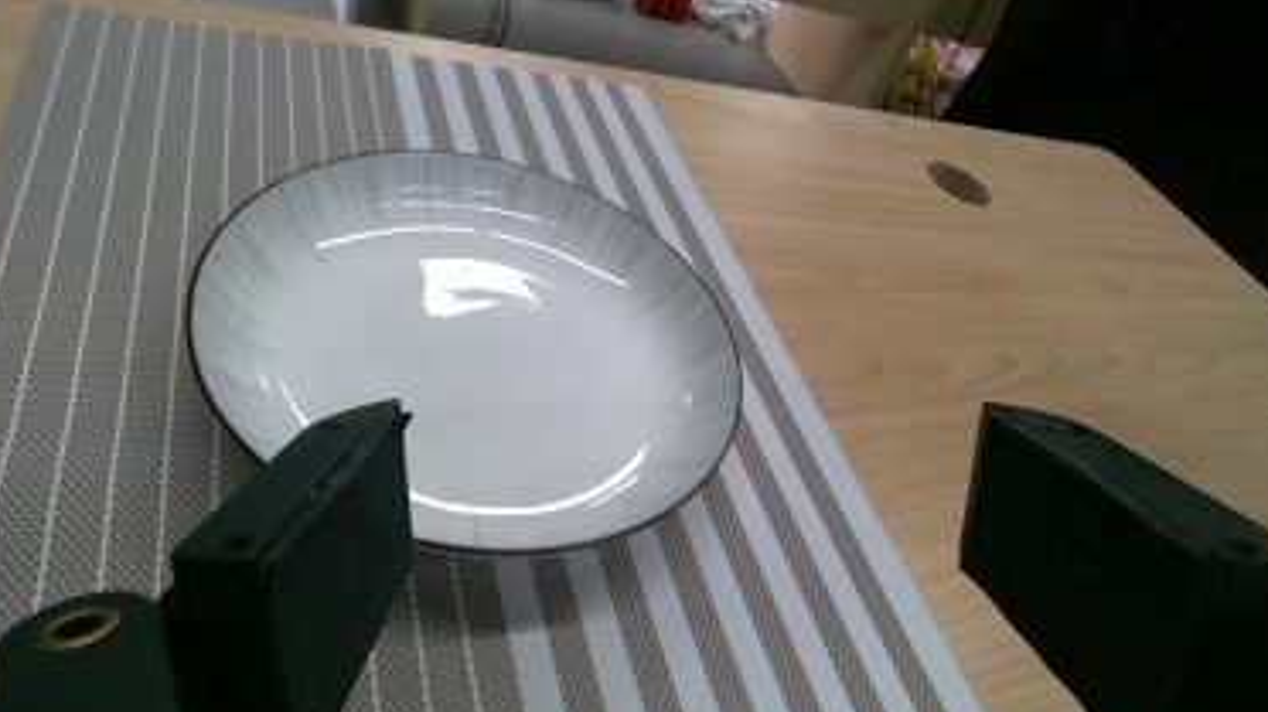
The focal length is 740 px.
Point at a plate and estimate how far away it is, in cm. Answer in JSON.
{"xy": [434, 281], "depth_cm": 28.7}
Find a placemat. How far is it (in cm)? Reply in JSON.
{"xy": [700, 666], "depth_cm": 22.4}
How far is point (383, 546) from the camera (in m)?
0.09
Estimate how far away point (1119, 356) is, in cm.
42.5
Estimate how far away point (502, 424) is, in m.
0.26
